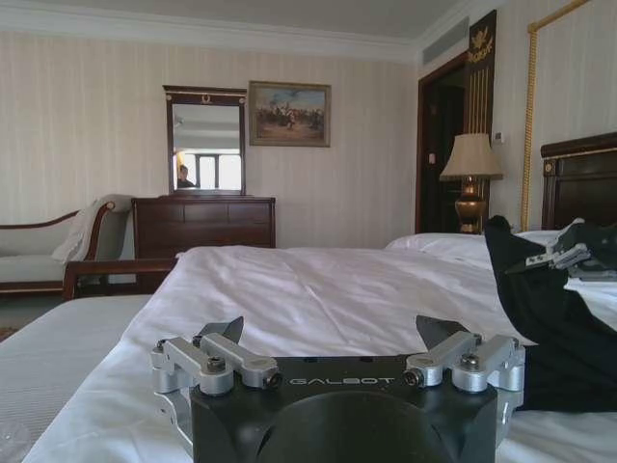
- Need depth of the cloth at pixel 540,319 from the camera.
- Roughly 0.45 m.
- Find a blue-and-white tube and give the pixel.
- There isn't a blue-and-white tube in this view.
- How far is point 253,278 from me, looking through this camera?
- Roughly 1.12 m.
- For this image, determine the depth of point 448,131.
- Roughly 3.89 m.
